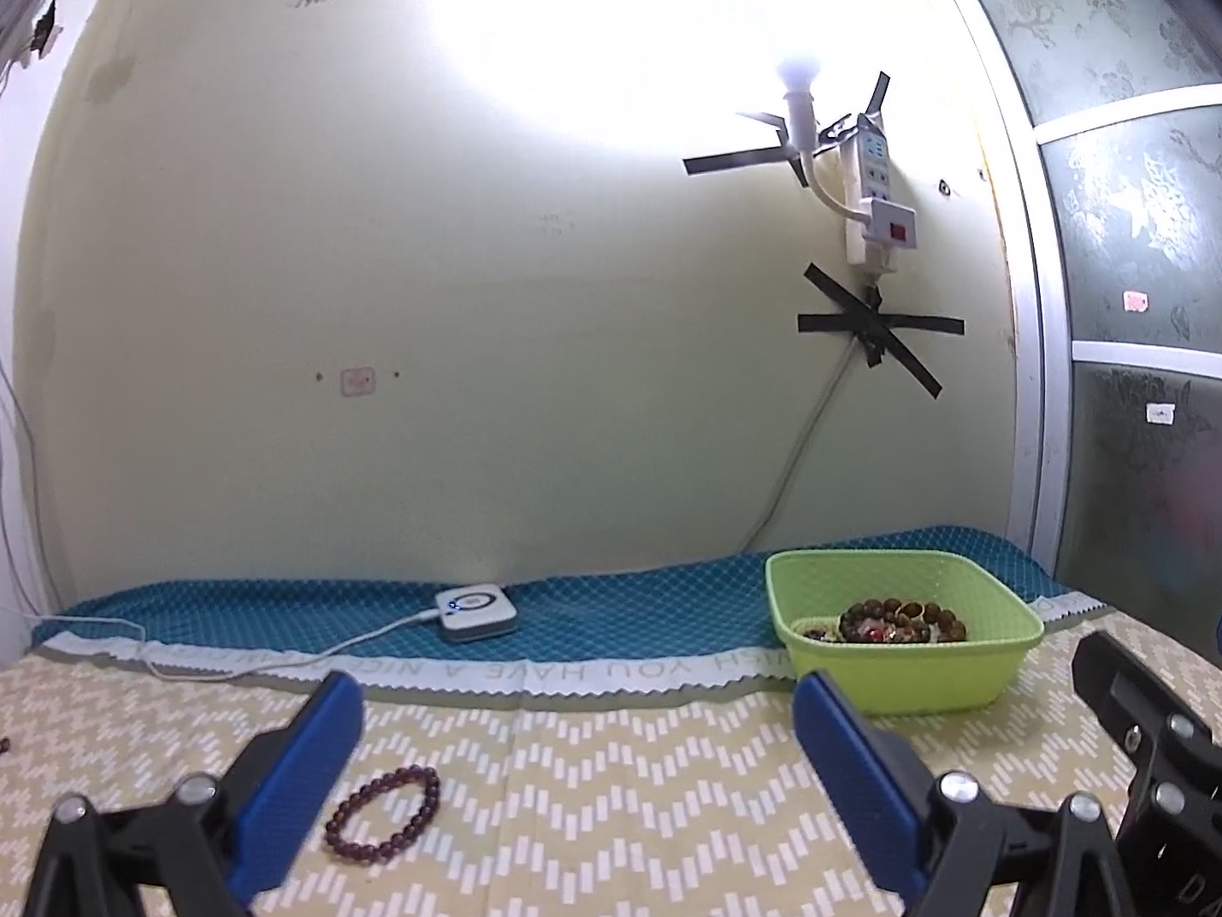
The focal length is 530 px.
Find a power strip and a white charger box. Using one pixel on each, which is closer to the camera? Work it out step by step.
Power strip: at (873, 193), depth: about 37.1 cm
White charger box: at (477, 612), depth: about 41.6 cm
Comparison: 37.1 < 41.6
Closer to the camera: power strip
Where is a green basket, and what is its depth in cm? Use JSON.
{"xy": [903, 672], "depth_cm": 22.8}
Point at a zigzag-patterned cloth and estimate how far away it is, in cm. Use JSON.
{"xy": [612, 852], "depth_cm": 18.9}
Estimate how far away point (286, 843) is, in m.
0.068
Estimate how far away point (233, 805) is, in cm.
6.1
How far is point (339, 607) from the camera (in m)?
0.470
